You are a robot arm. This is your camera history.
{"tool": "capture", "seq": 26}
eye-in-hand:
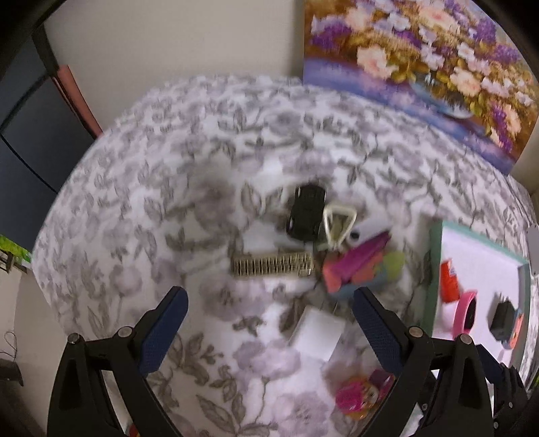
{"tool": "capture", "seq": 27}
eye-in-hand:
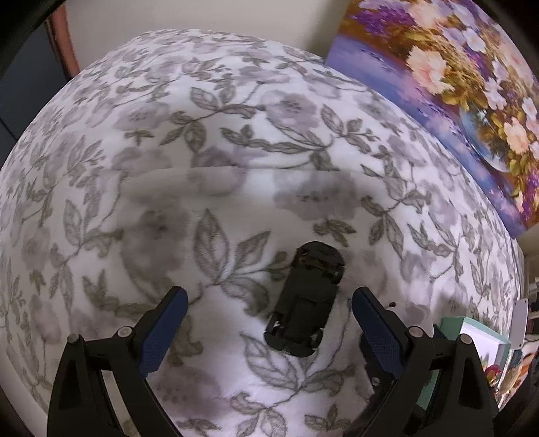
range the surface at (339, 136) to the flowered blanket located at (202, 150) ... 13.8 centimeters
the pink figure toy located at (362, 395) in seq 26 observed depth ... 12.5 centimeters
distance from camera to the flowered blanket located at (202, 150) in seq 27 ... 16.5 centimeters
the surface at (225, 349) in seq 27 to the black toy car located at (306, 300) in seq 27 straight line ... 6.5 centimeters
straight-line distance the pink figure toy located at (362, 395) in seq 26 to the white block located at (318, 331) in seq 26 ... 7.9 centimeters
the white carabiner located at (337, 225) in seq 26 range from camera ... 18.7 centimeters
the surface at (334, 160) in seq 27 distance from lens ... 18.1 centimeters
